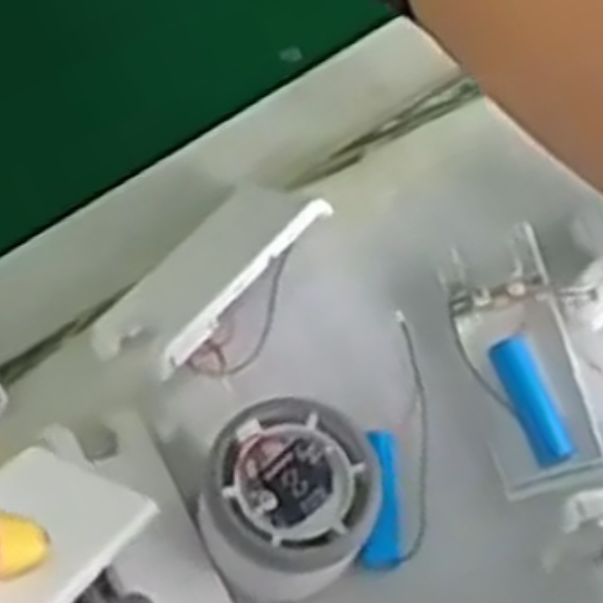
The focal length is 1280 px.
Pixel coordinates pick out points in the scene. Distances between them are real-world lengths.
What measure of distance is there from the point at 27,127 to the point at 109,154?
4.6 cm

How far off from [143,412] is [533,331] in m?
0.15

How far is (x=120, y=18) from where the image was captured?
671mm

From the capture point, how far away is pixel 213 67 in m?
0.68

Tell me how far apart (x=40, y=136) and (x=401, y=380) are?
0.28 m

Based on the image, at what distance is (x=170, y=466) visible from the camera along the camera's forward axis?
0.46m

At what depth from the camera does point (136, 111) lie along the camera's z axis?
0.69 meters

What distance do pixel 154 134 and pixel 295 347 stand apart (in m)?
0.24

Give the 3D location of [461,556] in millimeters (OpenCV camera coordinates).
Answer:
(57, 92, 466)

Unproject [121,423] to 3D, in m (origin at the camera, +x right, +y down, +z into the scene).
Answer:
(-0.065, 0.044, 0.461)

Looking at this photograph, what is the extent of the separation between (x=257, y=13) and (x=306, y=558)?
34.7cm

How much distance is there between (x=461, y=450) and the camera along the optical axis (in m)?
0.48

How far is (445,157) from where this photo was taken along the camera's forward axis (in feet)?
1.80

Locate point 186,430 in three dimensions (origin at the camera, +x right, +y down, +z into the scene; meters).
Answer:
(-0.040, 0.045, 0.446)

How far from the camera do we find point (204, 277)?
0.49m

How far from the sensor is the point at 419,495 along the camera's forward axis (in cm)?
47.5

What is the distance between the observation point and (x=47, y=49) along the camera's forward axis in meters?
0.67
